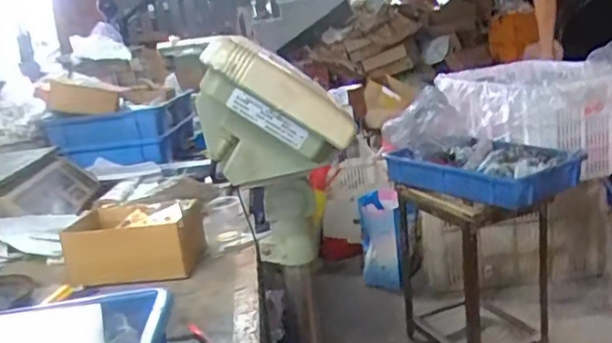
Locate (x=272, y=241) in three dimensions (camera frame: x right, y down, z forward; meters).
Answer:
(-0.039, 0.081, 0.689)

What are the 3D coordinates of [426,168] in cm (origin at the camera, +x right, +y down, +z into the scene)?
(29.9, -0.8, 148.1)

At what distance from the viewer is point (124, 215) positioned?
808 mm

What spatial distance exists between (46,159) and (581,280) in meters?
1.472

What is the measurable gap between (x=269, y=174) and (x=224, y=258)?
0.731ft

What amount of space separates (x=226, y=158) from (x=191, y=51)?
86.30 inches

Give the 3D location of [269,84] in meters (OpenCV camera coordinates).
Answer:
(-0.031, -0.076, 0.518)

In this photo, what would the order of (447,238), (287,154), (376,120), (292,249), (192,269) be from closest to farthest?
(287,154)
(292,249)
(192,269)
(447,238)
(376,120)

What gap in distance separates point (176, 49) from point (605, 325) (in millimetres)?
1898

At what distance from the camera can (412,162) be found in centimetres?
151.9

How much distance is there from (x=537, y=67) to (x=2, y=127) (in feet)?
5.614

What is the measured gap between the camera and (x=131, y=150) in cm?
139.6

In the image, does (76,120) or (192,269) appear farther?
(76,120)

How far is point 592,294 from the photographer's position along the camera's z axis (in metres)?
1.682

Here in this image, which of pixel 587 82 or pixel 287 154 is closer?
pixel 287 154

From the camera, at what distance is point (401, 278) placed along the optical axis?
1.887 metres

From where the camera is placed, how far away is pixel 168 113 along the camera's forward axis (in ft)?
4.747

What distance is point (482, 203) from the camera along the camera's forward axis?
134.9 centimetres

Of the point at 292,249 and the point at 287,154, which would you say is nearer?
the point at 287,154

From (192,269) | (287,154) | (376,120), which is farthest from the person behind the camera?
(376,120)

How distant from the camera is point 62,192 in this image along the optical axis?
1.073 meters

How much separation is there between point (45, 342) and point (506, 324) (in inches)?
58.83

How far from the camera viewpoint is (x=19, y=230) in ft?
2.819
